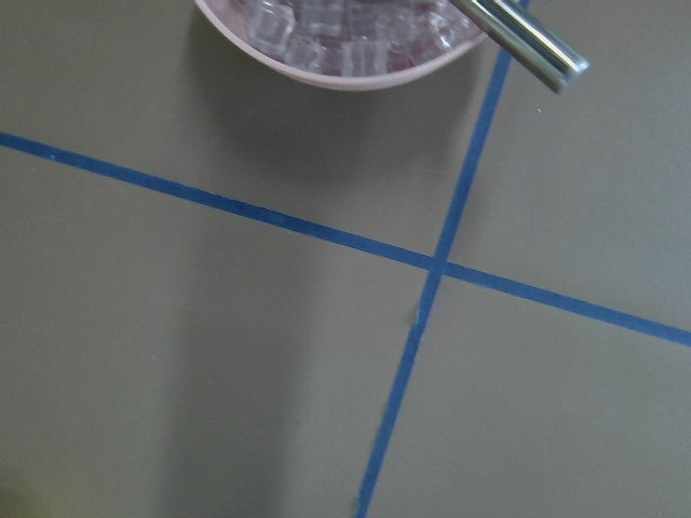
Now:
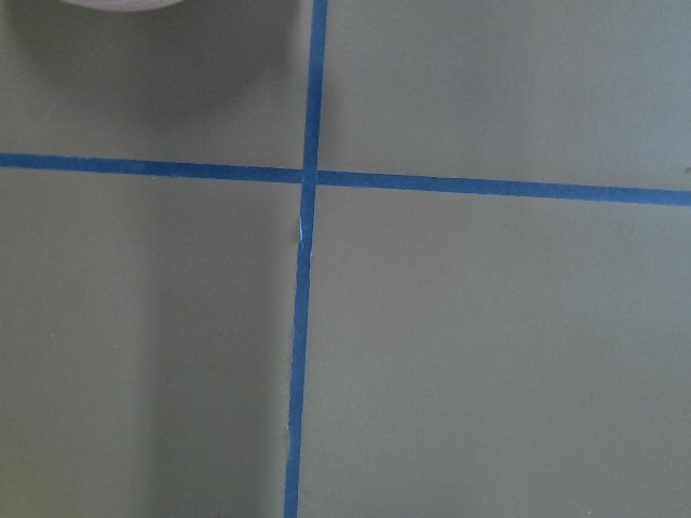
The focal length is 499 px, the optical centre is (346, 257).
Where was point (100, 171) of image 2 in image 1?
[240, 213]
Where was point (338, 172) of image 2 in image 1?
[466, 268]
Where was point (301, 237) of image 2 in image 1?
[416, 321]
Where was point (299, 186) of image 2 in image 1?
[426, 272]
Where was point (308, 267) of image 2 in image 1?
[415, 350]
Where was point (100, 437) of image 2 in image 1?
[177, 464]
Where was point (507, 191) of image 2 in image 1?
[619, 323]
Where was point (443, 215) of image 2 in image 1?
[554, 331]
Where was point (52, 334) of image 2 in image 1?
[154, 355]
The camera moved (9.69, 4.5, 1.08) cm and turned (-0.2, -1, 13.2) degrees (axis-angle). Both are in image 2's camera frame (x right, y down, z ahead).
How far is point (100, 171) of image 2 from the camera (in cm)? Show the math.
In image 1: (240, 213)
Lens distortion: small
Corrected for the turn = (240, 213) rotated by (0.2, 1, -13.2) degrees = (242, 236)
Disparity in x = 242 − 100 = 142 px
Pixels from centre = 242 − 346 = -104 px
Depth = (focal length × move right − pixels from centre × move ahead) ÷ disparity = (499 × 9.69 − (-104) × 1.08) ÷ 142 = (4835.31 − (-112.32)) ÷ 142 = 4947.63 ÷ 142 = 34.8 cm
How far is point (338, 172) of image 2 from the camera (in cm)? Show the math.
In image 1: (466, 268)
Lens distortion: small
Corrected for the turn = (466, 268) rotated by (0.2, 1, -13.2) degrees = (474, 238)
Disparity in x = 474 − 338 = 136 px
Pixels from centre = 474 − 346 = 128 px
Depth = (focal length × move right − pixels from centre × move ahead) ÷ disparity = (499 × 9.69 − 128 × 1.08) ÷ 136 = (4835.31 − 138.24) ÷ 136 = 4697.07 ÷ 136 = 34.5 cm
